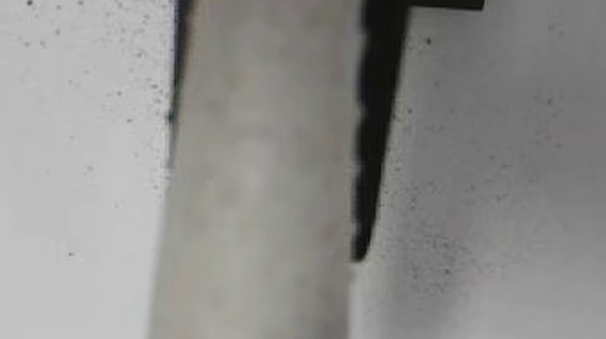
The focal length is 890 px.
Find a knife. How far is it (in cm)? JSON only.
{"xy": [240, 278], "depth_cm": 6.5}
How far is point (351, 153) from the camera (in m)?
0.064
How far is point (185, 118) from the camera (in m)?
0.064
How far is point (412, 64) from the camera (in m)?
0.196
